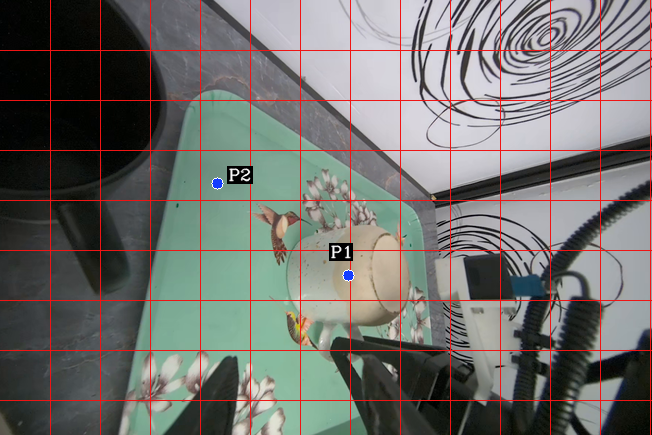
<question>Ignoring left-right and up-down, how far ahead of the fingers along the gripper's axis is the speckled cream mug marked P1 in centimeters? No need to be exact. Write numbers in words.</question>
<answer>eleven centimetres</answer>
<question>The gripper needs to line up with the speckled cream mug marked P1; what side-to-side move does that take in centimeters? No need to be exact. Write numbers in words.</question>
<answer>right: four centimetres</answer>
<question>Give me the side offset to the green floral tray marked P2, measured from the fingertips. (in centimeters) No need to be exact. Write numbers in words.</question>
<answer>left: seven centimetres</answer>
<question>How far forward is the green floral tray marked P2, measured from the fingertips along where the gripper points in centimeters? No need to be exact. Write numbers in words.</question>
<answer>sixteen centimetres</answer>
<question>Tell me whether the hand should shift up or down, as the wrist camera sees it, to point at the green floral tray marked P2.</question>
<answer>up</answer>
